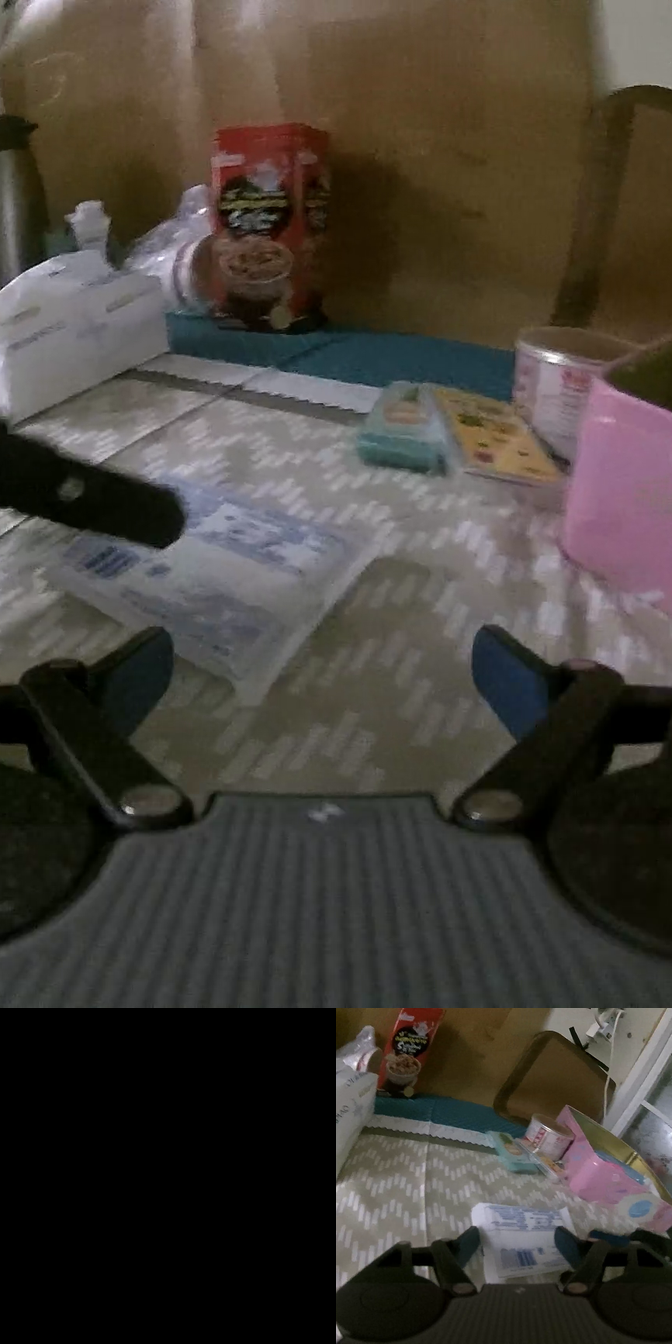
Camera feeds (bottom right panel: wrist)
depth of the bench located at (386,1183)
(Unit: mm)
157
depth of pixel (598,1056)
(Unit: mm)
473
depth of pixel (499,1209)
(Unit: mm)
167
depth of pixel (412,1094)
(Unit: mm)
320
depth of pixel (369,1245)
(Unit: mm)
109
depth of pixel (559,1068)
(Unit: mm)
456
